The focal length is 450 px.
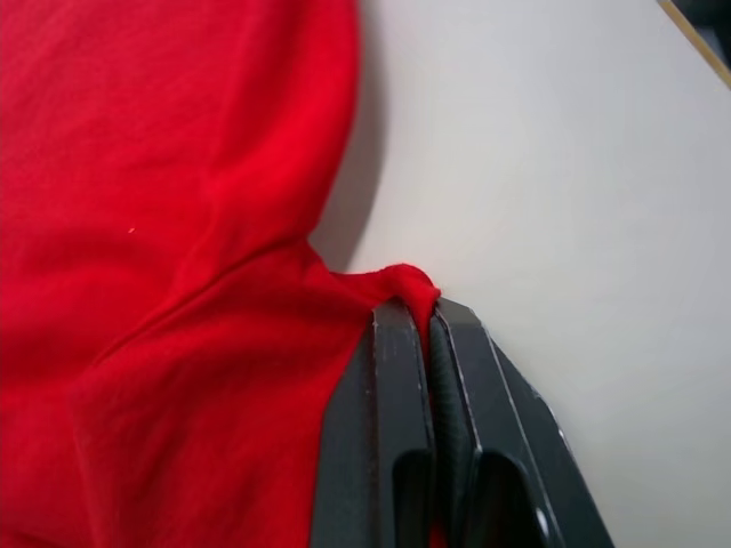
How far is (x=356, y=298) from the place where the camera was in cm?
9.4

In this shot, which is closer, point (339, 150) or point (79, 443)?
point (79, 443)

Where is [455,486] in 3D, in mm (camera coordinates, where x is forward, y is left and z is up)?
(63, -13, -30)

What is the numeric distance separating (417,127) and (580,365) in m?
0.072

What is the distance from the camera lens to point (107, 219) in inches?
4.78

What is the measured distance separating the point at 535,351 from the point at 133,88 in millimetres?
143

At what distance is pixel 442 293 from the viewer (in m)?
0.101

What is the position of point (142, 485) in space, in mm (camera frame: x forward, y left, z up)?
(79, 40, -38)

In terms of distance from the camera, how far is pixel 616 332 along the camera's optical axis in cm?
9.1

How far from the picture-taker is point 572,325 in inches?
3.69

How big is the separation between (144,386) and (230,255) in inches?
1.23

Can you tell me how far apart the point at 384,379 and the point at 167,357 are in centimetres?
4.6

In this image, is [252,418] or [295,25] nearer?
[252,418]

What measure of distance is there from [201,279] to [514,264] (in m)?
0.068

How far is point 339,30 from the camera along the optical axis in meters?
0.127

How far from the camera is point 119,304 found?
0.341ft

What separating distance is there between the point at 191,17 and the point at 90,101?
0.043 metres

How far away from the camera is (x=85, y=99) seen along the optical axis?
0.479 ft

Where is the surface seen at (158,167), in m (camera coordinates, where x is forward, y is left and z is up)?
(0.127, 0.059, 0.030)

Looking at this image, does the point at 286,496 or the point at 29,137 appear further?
the point at 29,137

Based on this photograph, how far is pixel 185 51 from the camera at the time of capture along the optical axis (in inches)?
5.62
